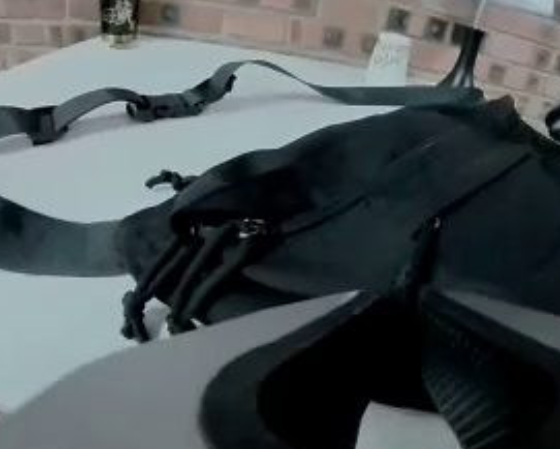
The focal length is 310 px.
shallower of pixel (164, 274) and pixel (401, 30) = pixel (164, 274)
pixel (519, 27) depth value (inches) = 17
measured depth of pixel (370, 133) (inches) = 8
